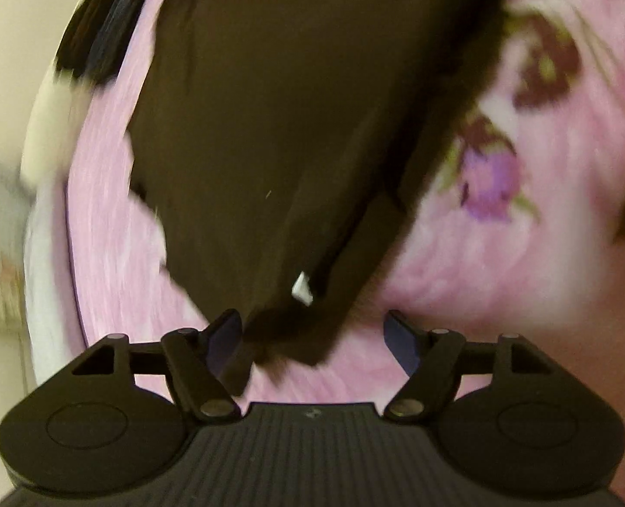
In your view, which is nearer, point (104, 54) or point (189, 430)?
point (189, 430)

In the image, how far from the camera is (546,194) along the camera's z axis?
0.084m

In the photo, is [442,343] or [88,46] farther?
[88,46]

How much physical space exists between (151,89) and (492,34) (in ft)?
1.409

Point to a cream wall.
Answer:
(11, 49)

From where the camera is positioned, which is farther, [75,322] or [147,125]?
[75,322]

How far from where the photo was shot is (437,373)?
2.83 inches

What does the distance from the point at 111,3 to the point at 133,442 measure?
1234mm

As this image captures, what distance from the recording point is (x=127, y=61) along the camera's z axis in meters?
0.626

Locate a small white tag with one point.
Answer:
[302, 289]

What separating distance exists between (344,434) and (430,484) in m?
0.019

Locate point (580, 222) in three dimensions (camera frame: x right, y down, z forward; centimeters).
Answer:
(8.6, -0.9, 7.5)

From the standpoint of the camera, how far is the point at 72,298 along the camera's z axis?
0.779 m

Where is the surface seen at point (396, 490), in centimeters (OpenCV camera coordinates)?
(1.3, 3.8, 3.9)

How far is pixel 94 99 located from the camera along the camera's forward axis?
0.964 metres

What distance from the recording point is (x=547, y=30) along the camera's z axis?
0.244ft

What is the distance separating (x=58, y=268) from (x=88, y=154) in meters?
0.397

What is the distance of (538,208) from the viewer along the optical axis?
0.086 metres

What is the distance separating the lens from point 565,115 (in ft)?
0.248
